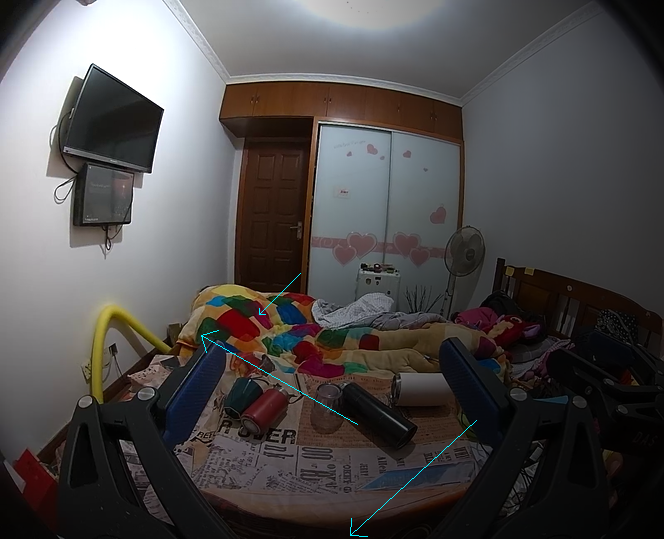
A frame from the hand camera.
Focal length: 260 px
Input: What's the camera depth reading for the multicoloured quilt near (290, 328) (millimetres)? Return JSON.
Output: {"value_mm": 1163}
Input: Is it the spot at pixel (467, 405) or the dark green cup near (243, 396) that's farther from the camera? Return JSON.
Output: {"value": "dark green cup near (243, 396)"}
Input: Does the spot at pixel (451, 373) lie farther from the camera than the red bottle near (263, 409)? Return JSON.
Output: {"value": false}
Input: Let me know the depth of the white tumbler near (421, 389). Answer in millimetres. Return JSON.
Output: {"value_mm": 513}
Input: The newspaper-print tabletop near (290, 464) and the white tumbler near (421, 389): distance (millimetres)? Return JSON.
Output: {"value_mm": 330}
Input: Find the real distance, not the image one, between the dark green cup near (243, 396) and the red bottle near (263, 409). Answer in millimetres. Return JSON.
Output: {"value_mm": 57}
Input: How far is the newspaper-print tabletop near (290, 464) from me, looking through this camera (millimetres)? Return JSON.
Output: {"value_mm": 362}
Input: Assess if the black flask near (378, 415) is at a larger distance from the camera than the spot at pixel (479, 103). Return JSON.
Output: {"value": false}
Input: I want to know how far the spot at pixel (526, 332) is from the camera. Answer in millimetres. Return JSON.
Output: {"value_mm": 993}
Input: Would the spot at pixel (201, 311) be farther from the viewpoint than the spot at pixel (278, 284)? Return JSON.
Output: {"value": false}
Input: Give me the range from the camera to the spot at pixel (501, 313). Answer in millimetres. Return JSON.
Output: {"value_mm": 1312}
